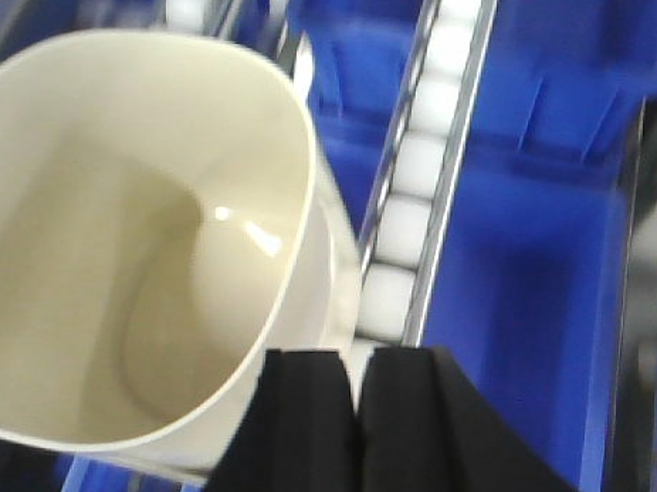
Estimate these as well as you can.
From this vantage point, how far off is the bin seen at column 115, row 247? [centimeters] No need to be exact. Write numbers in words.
thirty-three centimetres

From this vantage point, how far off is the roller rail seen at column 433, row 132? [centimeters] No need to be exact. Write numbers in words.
thirty-four centimetres

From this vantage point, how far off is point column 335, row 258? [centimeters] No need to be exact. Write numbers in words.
twenty-six centimetres

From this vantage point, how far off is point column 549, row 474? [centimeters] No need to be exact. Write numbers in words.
eight centimetres

